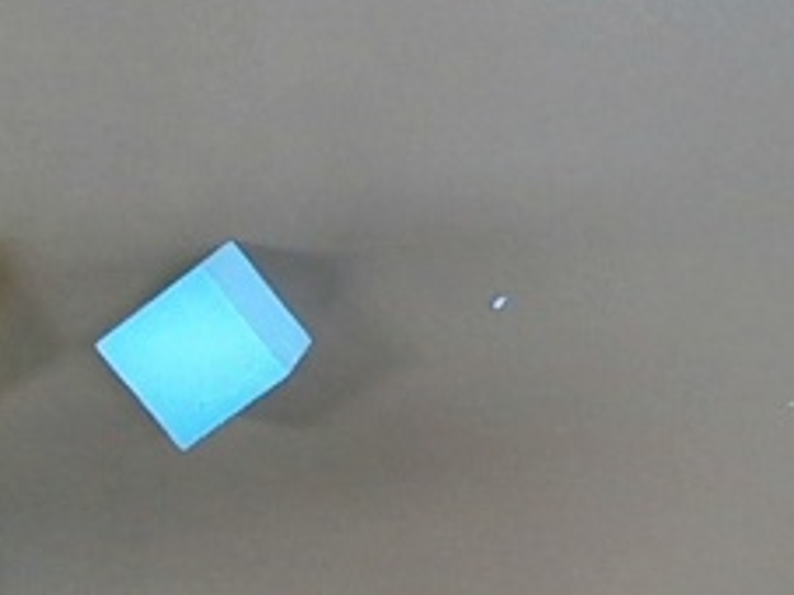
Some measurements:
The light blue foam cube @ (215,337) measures 7.2 cm across.
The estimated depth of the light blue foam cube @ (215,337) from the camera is 57.7 cm.
